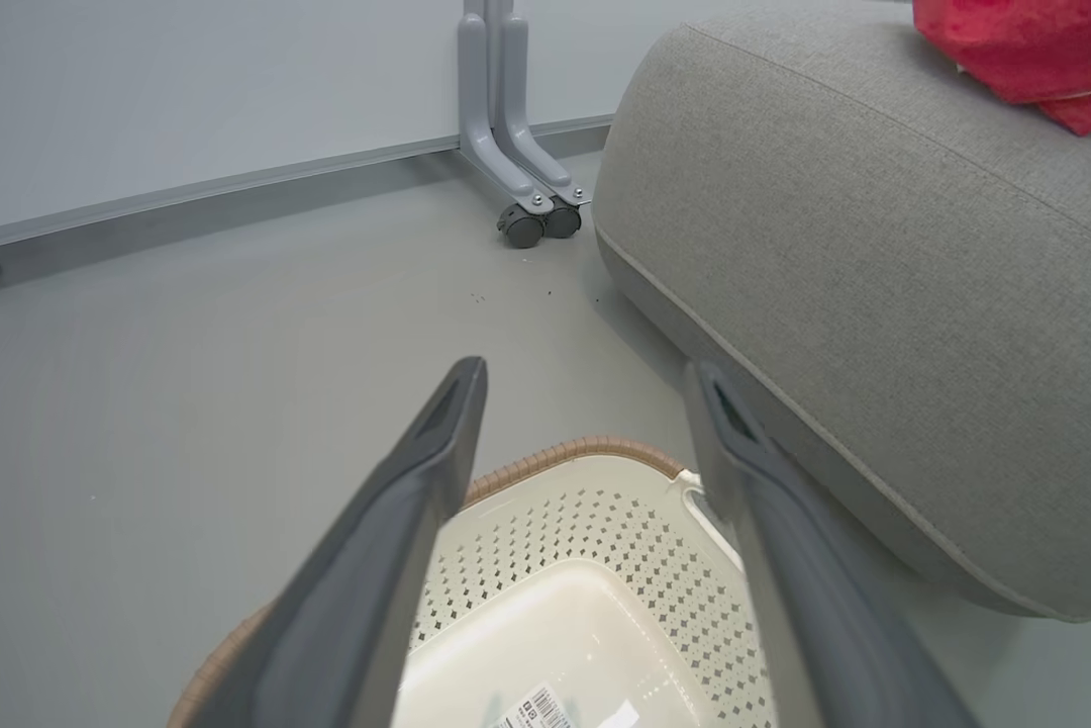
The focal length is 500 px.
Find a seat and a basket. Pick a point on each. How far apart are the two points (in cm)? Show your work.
Seat: at (884, 253), depth ≈ 32.2 cm
Basket: at (621, 505), depth ≈ 35.4 cm
Gap across the image ≈ 24.3 cm
Depth gap = 35.4 − 32.2 = 3.2 cm
Straight-line distance = √(gap across the image² + depth gap²) = √(24.3² + 3.2²) = 24.5 cm
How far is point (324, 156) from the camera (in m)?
0.630
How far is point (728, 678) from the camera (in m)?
0.328
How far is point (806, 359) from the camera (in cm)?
39.1
